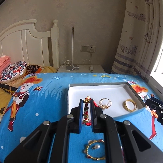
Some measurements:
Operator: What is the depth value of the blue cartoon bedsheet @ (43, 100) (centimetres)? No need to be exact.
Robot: 27 centimetres
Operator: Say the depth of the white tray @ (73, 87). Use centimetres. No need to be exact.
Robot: 32 centimetres
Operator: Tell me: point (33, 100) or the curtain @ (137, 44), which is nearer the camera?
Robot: Point (33, 100)
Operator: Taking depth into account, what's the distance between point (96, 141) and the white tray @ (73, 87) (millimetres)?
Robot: 224 millimetres
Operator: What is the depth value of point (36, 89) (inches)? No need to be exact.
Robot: 12 inches
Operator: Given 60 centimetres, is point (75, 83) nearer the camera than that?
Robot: Yes
